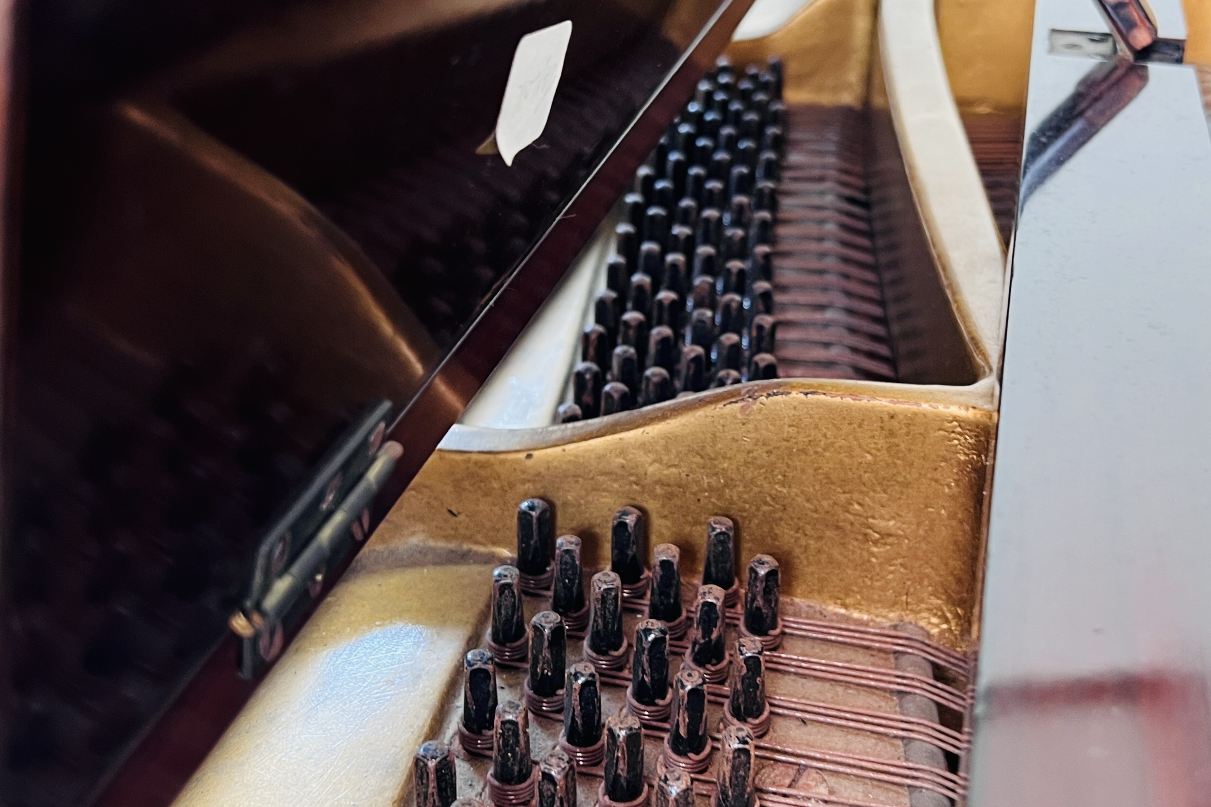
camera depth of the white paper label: 17.6 in
